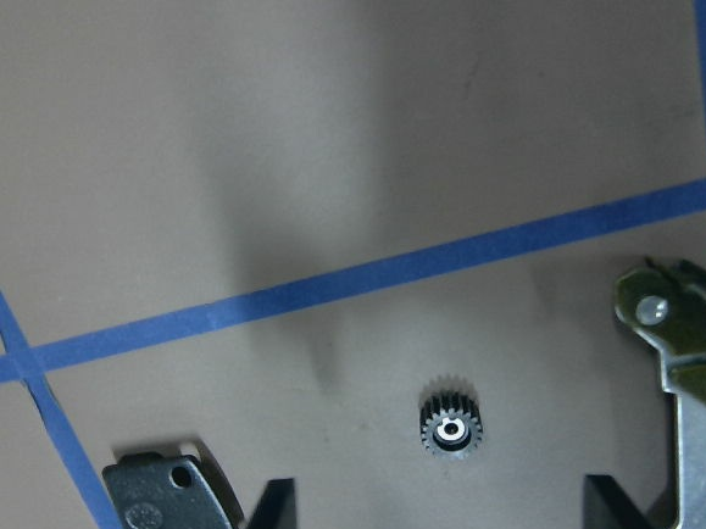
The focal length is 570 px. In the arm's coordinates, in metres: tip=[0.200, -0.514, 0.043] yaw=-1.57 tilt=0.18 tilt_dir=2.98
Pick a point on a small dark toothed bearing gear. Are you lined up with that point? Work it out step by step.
Small dark toothed bearing gear: at (451, 426)
Where the gripper would land: (433, 430)
Error right in the image ≈ 0.006 m
Error up in the image ≈ 0.001 m
Image right, in the arm's axes = (cos(yaw), sin(yaw)) = (cos(-1.57), sin(-1.57)) = (0.001, -1.000)
Image up, in the arm's axes = (-sin(yaw), cos(yaw)) = (1.000, 0.001)
Move = error right * image right + error up * image up = 0.006 * (0.001, -1.000) + 0.001 * (1.000, 0.001) = (0.001, -0.006) m
Target = tip + move = (0.200, -0.514) + (0.001, -0.006) = (0.201, -0.520) m
Distance to move = sqrt(0.001^2 + (-0.006)^2) = 0.006 m
Lined up (within 0.02 m)? 0.006 < 0.02, so yes
